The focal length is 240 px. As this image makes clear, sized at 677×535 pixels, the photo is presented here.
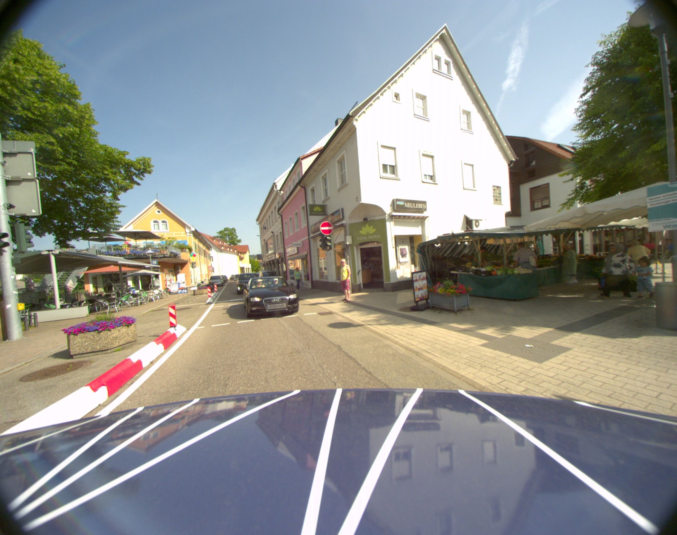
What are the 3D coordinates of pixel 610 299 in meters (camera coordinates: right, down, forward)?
(7.43, 0.79, 6.52)

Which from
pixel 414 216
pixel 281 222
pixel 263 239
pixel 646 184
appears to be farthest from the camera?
pixel 263 239

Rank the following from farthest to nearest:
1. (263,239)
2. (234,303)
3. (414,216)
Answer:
1. (263,239)
2. (234,303)
3. (414,216)

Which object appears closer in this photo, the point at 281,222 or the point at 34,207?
the point at 34,207

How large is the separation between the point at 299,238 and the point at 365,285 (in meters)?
8.94

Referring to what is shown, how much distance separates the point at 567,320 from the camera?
548cm

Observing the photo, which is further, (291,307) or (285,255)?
(285,255)

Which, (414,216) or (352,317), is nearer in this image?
(352,317)

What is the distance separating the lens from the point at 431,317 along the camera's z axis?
6.70m

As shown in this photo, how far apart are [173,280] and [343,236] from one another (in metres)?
23.1

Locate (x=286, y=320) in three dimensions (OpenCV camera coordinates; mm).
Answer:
(-1813, 1711, 8152)

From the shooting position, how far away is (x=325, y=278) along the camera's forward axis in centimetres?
1549

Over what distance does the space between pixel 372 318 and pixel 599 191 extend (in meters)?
8.51

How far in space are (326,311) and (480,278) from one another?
5.58 metres

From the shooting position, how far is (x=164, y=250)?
77.4 ft

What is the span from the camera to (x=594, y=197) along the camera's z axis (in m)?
8.31

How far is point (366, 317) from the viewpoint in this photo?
24.7 feet

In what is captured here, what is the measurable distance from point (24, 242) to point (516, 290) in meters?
14.6

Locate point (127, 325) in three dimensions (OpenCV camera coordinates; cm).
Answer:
(-518, 133, 579)

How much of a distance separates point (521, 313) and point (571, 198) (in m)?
6.09

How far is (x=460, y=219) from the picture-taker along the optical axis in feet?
43.1

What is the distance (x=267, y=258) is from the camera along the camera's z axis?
39067 mm

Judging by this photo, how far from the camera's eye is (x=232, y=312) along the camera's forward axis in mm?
10415
